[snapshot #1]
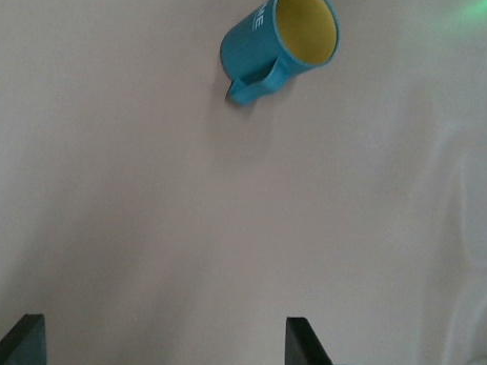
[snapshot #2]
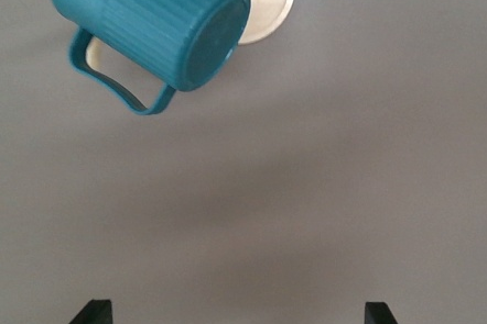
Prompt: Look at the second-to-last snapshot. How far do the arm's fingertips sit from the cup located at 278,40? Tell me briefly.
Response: Estimated at 0.272 meters.

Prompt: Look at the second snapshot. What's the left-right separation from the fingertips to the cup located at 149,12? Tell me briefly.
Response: Maybe 0.055 meters left.

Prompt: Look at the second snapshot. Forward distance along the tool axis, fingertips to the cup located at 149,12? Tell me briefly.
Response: 0.082 meters from the fingertips.

